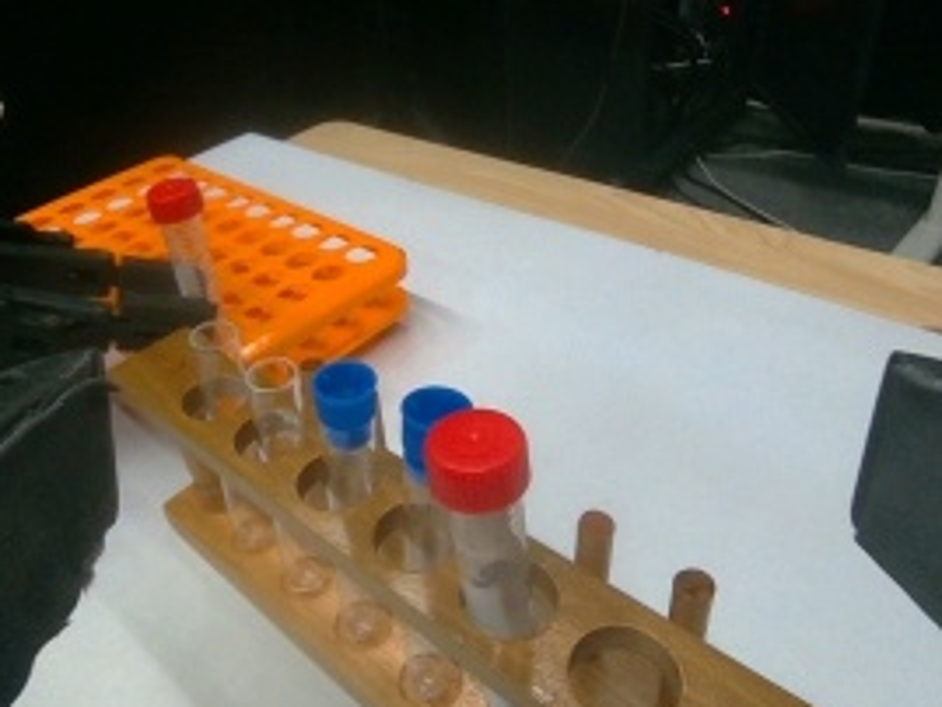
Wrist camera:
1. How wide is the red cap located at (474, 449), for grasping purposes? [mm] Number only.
19
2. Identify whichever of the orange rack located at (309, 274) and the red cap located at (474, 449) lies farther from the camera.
orange rack
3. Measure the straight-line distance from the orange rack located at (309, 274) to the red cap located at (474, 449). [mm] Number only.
242
